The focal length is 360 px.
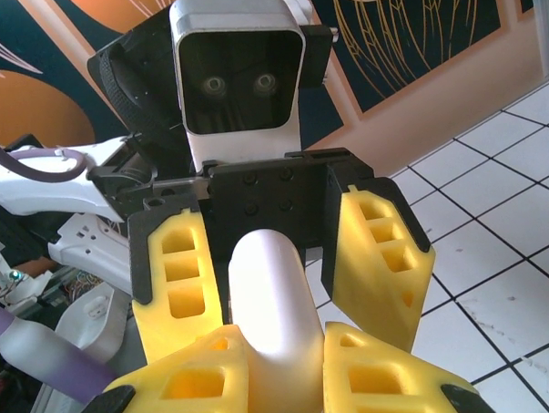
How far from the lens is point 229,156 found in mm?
156

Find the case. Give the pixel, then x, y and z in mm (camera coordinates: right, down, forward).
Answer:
[273,294], at (0, 22, 90)

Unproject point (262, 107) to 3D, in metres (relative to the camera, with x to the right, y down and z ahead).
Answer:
(-0.004, -0.037, 0.136)

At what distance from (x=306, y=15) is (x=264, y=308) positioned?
113mm

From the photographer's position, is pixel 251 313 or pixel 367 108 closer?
pixel 251 313

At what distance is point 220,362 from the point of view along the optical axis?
0.071 meters

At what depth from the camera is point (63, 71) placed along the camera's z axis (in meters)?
0.594

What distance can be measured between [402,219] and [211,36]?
0.303 feet

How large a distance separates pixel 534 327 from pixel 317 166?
36.9 centimetres

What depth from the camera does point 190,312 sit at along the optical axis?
0.365 ft

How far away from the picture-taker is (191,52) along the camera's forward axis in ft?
0.368

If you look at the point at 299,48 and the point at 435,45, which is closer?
the point at 299,48

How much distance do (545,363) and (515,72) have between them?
0.625 m

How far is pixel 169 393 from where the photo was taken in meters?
0.063

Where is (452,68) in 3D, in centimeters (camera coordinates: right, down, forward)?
(35.5, -27.3, 71.2)

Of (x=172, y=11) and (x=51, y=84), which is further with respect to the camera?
(x=51, y=84)

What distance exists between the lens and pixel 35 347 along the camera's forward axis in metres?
0.568

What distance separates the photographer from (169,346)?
10.0 centimetres
